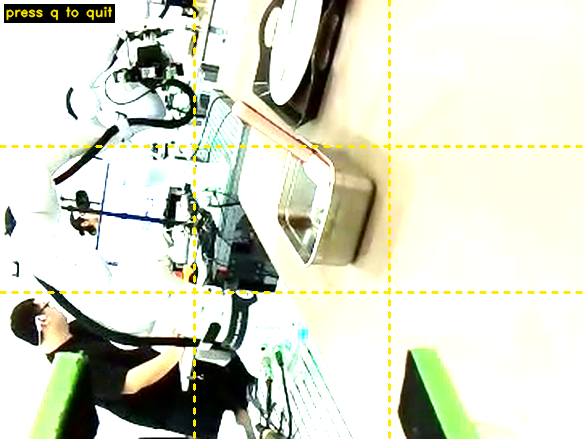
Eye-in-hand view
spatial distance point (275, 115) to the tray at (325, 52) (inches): 11
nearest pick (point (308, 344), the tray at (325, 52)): tray at (325, 52)
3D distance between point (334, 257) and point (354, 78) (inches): 10
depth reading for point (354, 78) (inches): 30
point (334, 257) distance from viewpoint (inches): 26
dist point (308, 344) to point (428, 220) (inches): 26
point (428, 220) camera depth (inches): 21
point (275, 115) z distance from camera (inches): 44
